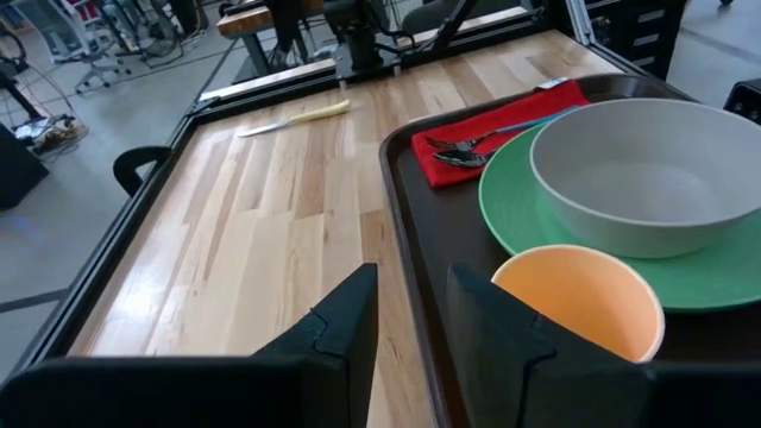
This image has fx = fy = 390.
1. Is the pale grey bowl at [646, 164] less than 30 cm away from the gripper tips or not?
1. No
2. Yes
1
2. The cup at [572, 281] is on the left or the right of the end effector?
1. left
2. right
2
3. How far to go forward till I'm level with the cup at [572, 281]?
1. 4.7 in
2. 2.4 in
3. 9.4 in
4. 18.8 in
1
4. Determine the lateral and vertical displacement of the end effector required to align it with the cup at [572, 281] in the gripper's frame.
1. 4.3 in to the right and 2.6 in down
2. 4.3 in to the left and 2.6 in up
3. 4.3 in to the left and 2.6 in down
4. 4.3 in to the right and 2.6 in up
1
